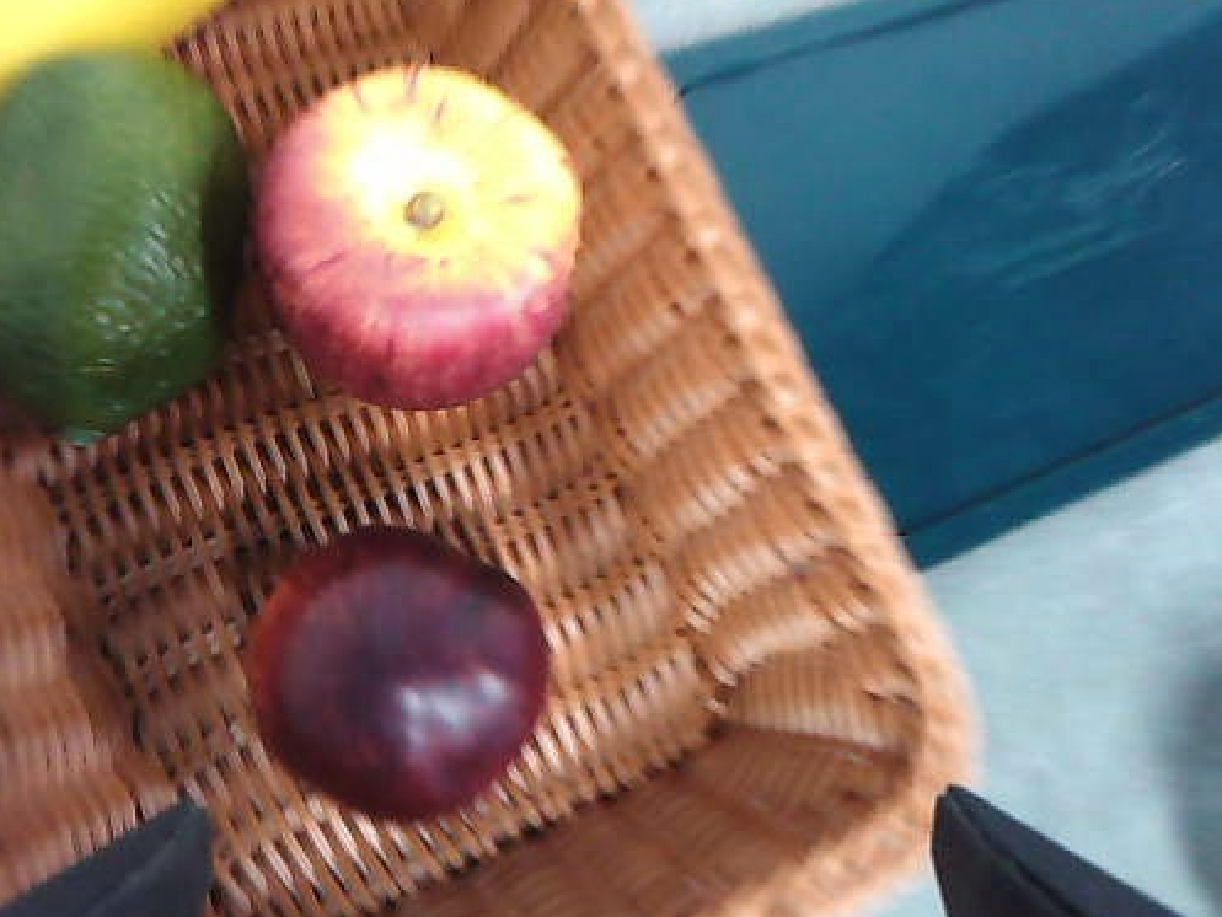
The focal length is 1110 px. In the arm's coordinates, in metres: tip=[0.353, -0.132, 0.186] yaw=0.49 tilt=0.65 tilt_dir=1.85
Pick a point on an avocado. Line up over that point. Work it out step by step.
Avocado: pixel (94, 234)
Spot straight below the gripper: (484, 851)
Offset right in the picture ≈ -0.085 m
Offset up in the picture ≈ 0.118 m
Picture right, in the arm's axes = (cos(yaw), sin(yaw)) = (cos(0.49), sin(0.49)) = (0.882, 0.471)
Picture up, in the arm's axes = (-sin(yaw), cos(yaw)) = (-0.471, 0.882)
Move = offset right * picture right + offset up * picture up = -0.085 * (0.882, 0.471) + 0.118 * (-0.471, 0.882) = (-0.131, 0.064) m
Target = tip + move = (0.353, -0.132) + (-0.131, 0.064) = (0.222, -0.068) m
Distance to move = sqrt((-0.131)^2 + 0.064^2) = 0.146 m
Lined up before the move (within 0.02 m)? 0.146 >= 0.02, so no
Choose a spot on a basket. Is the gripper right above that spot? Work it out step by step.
Basket: pixel (805, 581)
Spot straight below the gripper: (484, 851)
Offset right in the picture ≈ 0.068 m
Offset up in the picture ≈ 0.058 m
Picture right, in the arm's axes = (cos(yaw), sin(yaw)) = (cos(0.49), sin(0.49)) = (0.882, 0.471)
Picture up, in the arm's axes = (-sin(yaw), cos(yaw)) = (-0.471, 0.882)
Move = offset right * picture right + offset up * picture up = 0.068 * (0.882, 0.471) + 0.058 * (-0.471, 0.882) = (0.033, 0.083) m
Target = tip + move = (0.353, -0.132) + (0.033, 0.083) = (0.386, -0.049) m
Distance to move = sqrt(0.033^2 + 0.083^2) = 0.089 m
Lined up (within 0.02 m)? 0.089 >= 0.02, so no
